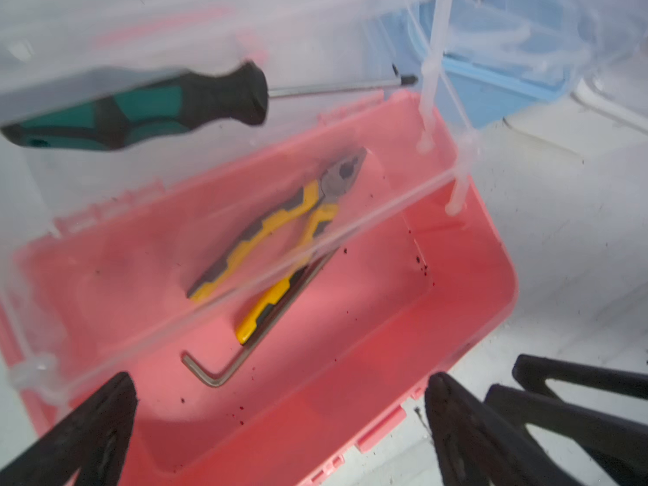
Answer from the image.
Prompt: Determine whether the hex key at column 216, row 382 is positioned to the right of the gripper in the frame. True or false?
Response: False

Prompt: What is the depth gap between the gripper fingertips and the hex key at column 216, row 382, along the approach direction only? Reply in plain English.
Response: 75 millimetres along the approach axis.

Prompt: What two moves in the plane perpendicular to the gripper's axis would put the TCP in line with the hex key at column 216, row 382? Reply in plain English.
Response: You'd move 49 millimetres to the left and 99 millimetres down.

